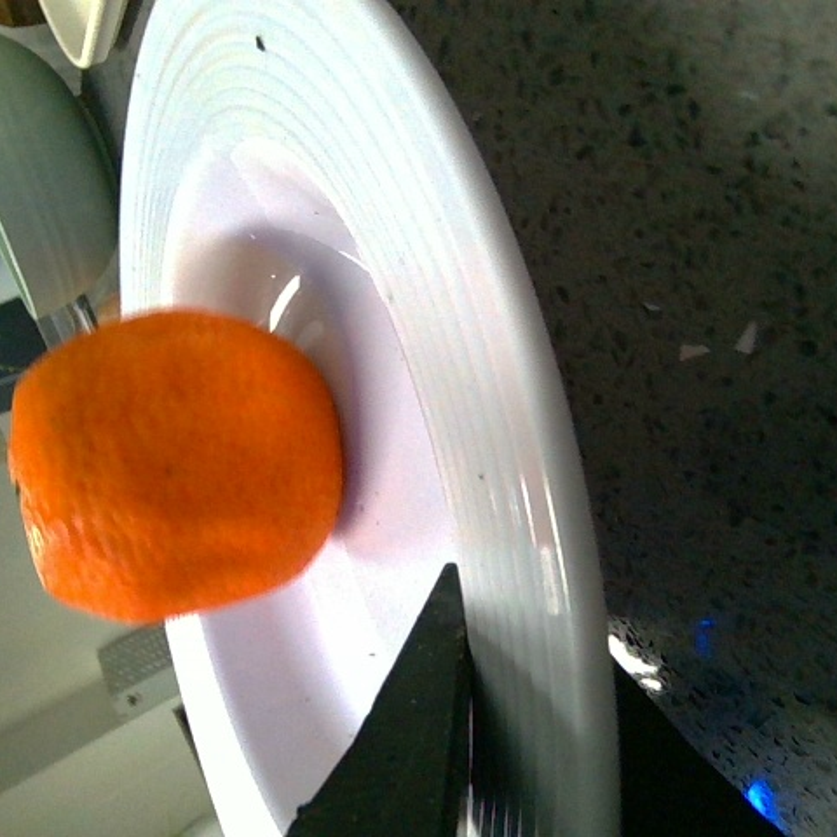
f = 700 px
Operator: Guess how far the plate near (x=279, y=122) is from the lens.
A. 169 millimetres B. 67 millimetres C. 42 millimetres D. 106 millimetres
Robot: D
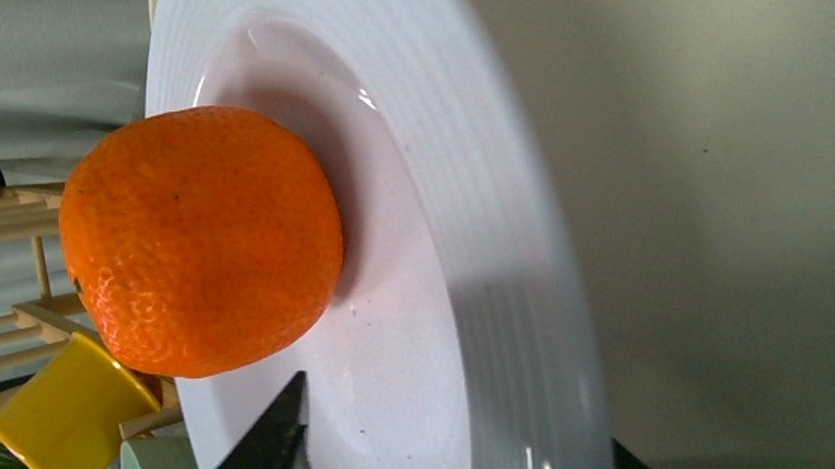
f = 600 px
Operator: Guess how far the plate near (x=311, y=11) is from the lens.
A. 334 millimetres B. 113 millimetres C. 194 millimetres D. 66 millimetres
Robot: B
